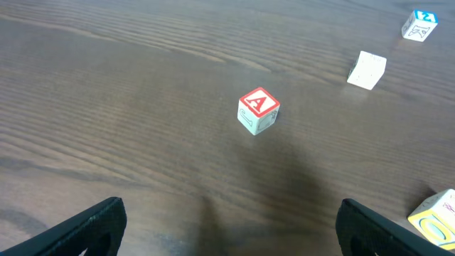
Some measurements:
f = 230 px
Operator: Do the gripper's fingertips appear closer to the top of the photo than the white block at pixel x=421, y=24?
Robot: no
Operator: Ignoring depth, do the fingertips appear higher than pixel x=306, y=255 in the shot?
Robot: yes
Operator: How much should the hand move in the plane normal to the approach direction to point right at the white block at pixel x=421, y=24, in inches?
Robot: 10.9 to the right / 2.5 up
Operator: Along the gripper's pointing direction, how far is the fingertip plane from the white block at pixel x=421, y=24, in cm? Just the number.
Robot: 29.1
